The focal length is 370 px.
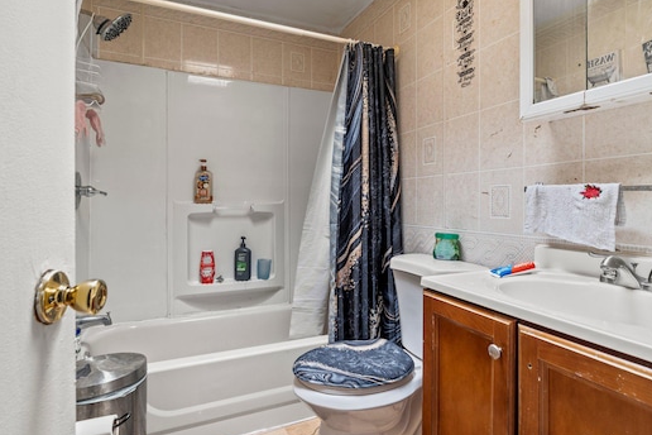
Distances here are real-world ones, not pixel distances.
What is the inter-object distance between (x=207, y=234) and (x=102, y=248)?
565 mm

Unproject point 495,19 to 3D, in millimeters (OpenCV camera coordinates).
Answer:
(678, -789, 1380)

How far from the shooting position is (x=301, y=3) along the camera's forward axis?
2327 mm

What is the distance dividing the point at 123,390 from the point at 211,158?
4.85 ft

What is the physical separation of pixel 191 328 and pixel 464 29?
7.13 ft

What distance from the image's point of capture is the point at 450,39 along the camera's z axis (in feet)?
5.32

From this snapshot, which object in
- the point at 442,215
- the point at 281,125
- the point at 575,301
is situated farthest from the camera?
the point at 281,125

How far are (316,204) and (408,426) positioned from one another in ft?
3.73

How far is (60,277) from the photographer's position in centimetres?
49

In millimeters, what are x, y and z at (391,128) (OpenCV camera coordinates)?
(365, -496, 1986)

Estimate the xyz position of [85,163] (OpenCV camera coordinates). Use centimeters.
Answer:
(-130, -30, 208)

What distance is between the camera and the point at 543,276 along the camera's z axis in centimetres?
106

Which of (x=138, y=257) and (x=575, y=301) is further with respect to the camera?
(x=138, y=257)

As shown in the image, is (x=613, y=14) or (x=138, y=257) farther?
(x=138, y=257)

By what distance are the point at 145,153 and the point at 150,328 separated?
3.35 feet

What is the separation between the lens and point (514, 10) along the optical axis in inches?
51.1

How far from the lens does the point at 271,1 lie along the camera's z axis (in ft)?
7.65

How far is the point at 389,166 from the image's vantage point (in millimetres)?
1997

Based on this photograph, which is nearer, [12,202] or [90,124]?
[12,202]

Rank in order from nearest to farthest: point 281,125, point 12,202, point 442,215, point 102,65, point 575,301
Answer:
point 12,202
point 575,301
point 442,215
point 102,65
point 281,125

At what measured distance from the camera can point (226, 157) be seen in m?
2.44

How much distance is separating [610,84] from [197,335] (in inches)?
91.4

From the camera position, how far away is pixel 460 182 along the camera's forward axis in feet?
5.20
